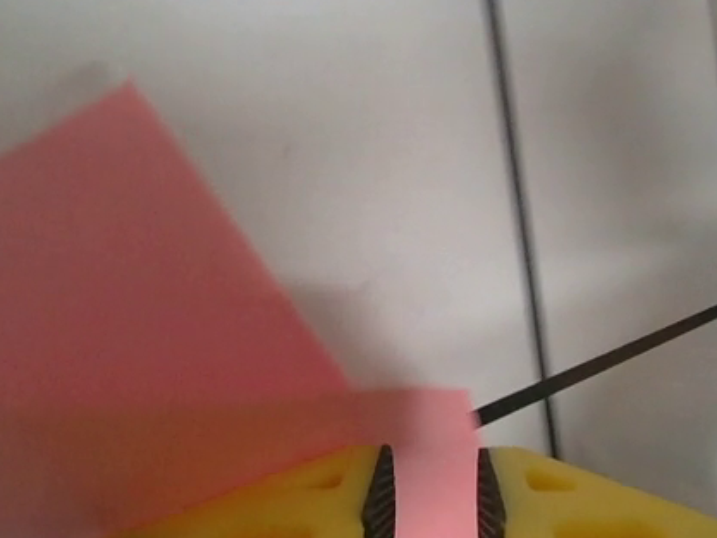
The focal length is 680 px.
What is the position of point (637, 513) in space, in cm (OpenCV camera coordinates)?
(2.9, 2.6, 7.0)

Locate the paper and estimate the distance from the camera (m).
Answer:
[104,329], 0.101 m

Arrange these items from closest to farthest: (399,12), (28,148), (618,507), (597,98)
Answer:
(618,507) → (28,148) → (399,12) → (597,98)

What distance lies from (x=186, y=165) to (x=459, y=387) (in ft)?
0.225

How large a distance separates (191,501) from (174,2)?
77 millimetres

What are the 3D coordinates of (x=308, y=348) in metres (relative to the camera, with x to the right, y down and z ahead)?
(-0.008, 0.013, 0.119)

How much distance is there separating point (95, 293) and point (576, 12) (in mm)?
126

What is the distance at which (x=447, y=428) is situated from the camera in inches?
5.34

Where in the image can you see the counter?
(621, 124)

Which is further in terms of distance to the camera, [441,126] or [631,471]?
[631,471]

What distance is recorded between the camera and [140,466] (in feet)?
0.341

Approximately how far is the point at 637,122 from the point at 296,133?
0.331 ft

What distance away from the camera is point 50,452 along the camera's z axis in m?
0.098

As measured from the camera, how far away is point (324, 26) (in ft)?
0.395

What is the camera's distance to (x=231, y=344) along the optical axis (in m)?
0.111

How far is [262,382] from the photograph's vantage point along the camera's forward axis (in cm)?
11.4

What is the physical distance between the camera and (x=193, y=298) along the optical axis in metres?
0.108

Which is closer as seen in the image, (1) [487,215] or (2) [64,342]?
(2) [64,342]

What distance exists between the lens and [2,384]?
95mm
